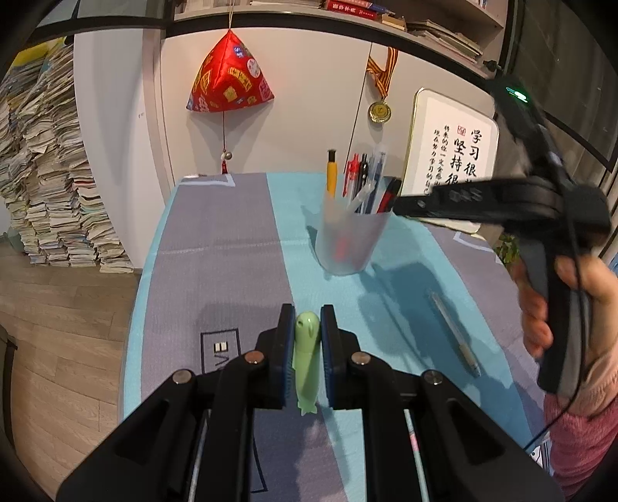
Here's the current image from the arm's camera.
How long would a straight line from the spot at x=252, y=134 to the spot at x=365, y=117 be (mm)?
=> 315 millimeters
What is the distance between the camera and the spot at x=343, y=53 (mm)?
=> 427 millimeters
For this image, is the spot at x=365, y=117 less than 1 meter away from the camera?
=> Yes
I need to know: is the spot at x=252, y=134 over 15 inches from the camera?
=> Yes
